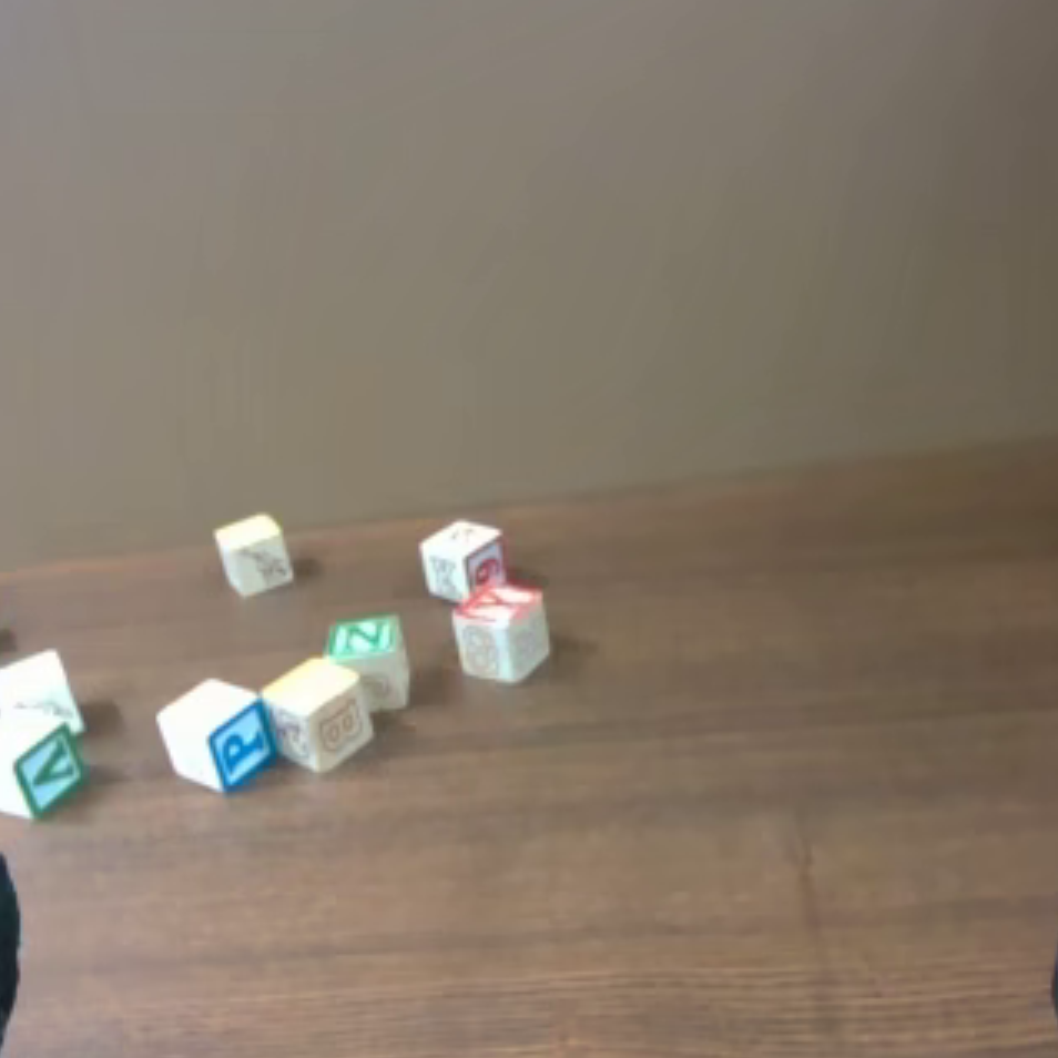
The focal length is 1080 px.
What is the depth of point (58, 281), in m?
0.591
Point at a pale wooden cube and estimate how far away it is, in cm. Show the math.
Position in the image: (317, 697)
Edges: (302, 666), (335, 764)
Apparent size = sqrt((335 - 302)**2 + (764 - 666)**2) = 103 px
Physical size ~ 4.1 cm
Distance from the camera = focal length * physical size / apparent size = 1080 * 4.1 / 103 = 43.0 cm
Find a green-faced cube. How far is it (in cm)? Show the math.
Position in the image: (367, 647)
Edges: (361, 621), (376, 710)
Apparent size = sqrt((376 - 361)**2 + (710 - 621)**2) = 90 px
Physical size ~ 3.8 cm
Distance from the camera = focal length * physical size / apparent size = 1080 * 3.8 / 90 = 45.6 cm
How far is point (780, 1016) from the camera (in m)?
0.299
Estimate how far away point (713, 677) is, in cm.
45.0
